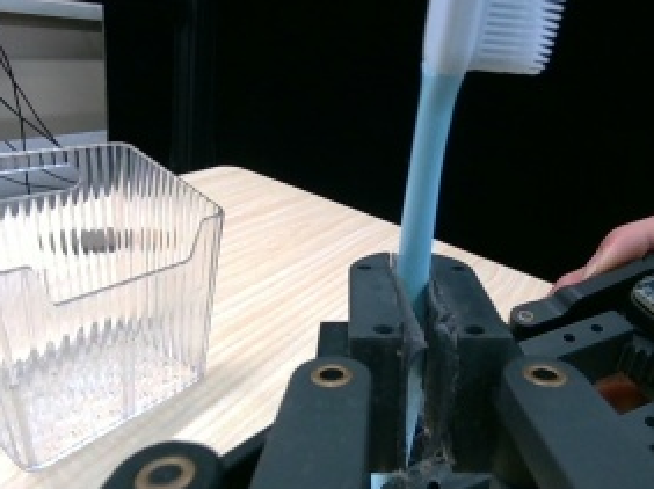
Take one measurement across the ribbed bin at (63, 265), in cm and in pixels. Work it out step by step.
Physical size ≈ 14.2 cm
Opposite edges: (35, 151), (130, 415)
Size in pixels = √((130 − 35)² + (415 − 151)²) = 281 px
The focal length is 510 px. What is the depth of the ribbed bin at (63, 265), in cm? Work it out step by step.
Distance = focal length × physical size ÷ size in pixels = 510 × 14.2 ÷ 281 = 25.8 cm
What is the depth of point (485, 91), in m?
0.991
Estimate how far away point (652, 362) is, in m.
0.151
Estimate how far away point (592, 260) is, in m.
0.180
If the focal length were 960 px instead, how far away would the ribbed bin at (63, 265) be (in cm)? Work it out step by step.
Distance = focal length × physical size ÷ size in pixels = 960 × 14.2 ÷ 281 = 48.5 cm
